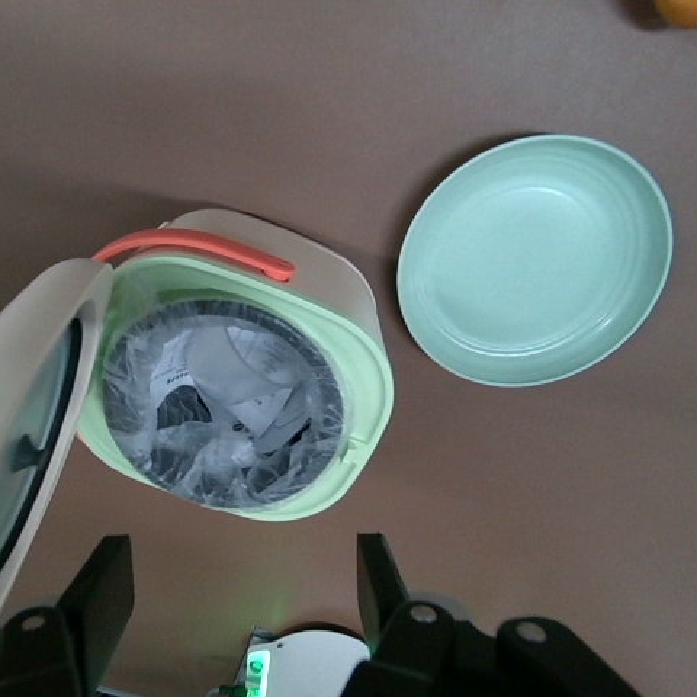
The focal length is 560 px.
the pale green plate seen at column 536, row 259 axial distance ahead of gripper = 29.6 cm
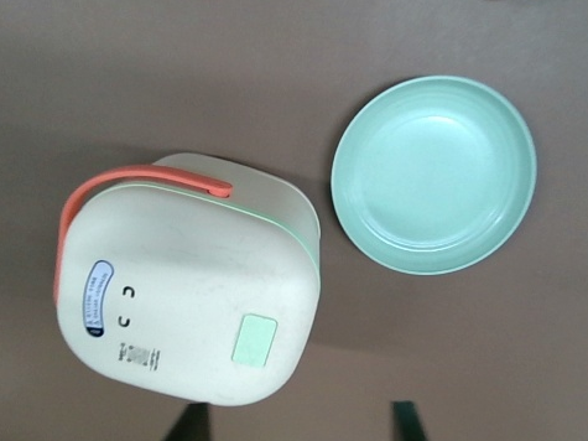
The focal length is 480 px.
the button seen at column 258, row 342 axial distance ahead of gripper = 19.2 cm
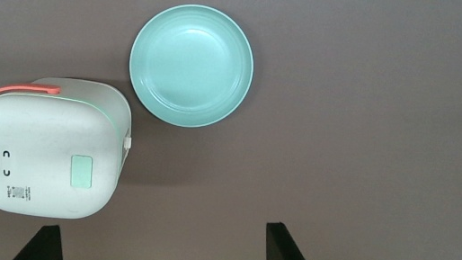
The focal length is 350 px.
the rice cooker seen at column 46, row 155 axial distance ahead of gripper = 26.8 cm
